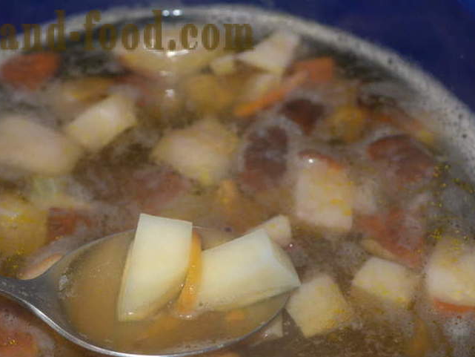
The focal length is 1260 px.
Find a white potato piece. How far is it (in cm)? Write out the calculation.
Location: (166, 55)
Opposite edges: (114, 52), (220, 55)
Size in the image = √((220 − 114)² + (55 − 52)²) = 106 px
Real size ≈ 3.3 cm
Depth = focal length × real size ÷ size in the image = 1260 × 3.3 ÷ 106 = 39.2 cm
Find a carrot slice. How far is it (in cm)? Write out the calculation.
Location: (190, 280)
Opposite edges: (184, 316), (198, 234)
Size in the image = √((198 − 184)² + (316 − 234)²) = 83 px
Real size ≈ 2.1 cm
Depth = focal length × real size ÷ size in the image = 1260 × 2.1 ÷ 83 = 31.9 cm
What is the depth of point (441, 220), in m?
0.342
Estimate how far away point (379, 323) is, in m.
0.318
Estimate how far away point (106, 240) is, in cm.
33.3
